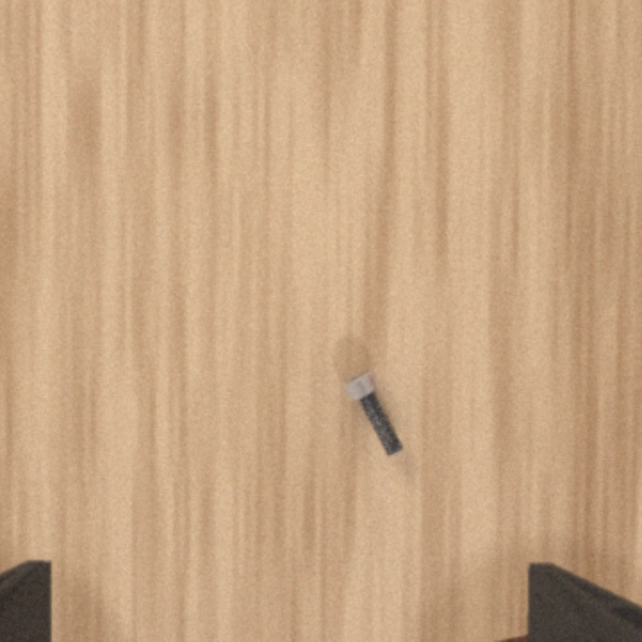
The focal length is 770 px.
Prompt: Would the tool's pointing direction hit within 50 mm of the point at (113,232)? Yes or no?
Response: No

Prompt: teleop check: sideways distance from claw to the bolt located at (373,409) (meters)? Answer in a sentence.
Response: Centering the tool tip on the bolt located at (373,409) calls for a sideways translation of 0.024 m to the right.

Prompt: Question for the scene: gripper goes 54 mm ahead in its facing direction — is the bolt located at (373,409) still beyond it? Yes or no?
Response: Yes

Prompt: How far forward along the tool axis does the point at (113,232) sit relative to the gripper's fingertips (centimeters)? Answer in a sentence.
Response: Along where the gripper points, the separation between its tips and the point at (113,232) is 11.3 cm.

